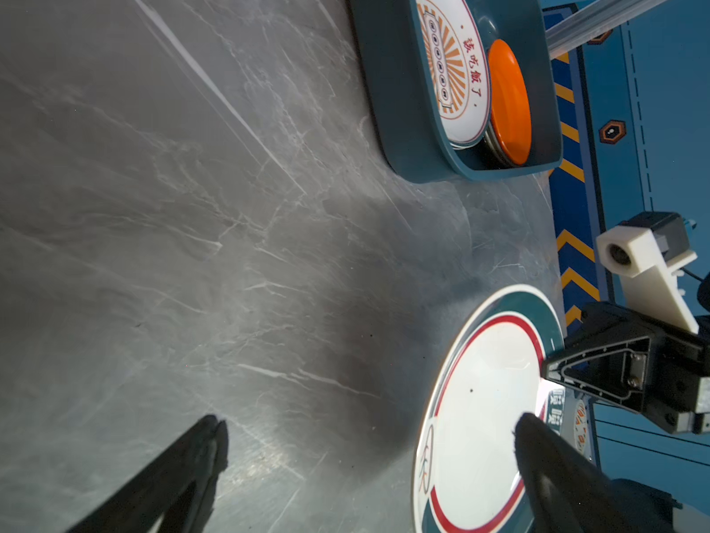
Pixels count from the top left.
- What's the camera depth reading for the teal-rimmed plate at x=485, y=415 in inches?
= 8.1
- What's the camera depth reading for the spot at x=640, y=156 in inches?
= 22.1
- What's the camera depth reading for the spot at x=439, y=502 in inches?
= 6.7
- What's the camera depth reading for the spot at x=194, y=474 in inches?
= 3.1
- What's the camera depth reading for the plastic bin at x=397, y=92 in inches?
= 9.1
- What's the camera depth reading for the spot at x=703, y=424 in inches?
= 8.0
